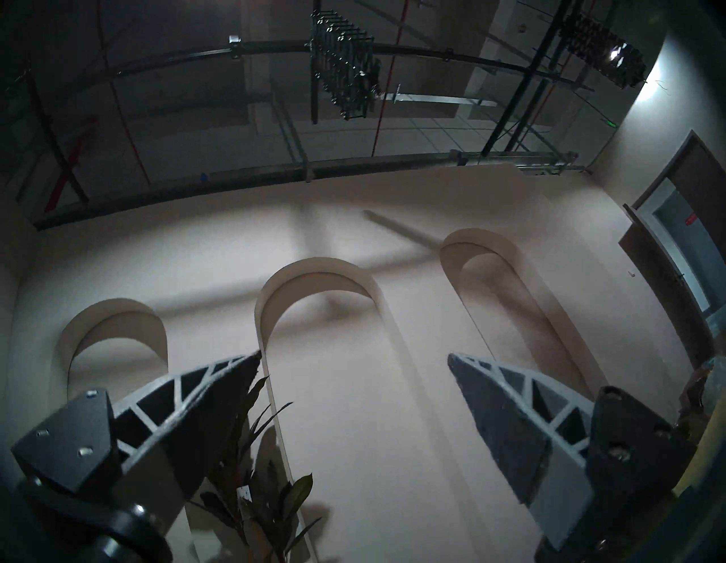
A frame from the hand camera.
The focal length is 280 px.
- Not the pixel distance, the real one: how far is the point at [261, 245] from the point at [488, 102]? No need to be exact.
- 8 feet
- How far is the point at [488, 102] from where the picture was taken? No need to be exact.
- 8 feet
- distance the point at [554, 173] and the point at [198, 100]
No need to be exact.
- 14 feet
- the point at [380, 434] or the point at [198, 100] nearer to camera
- the point at [380, 434]
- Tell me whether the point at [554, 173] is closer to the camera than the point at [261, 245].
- no
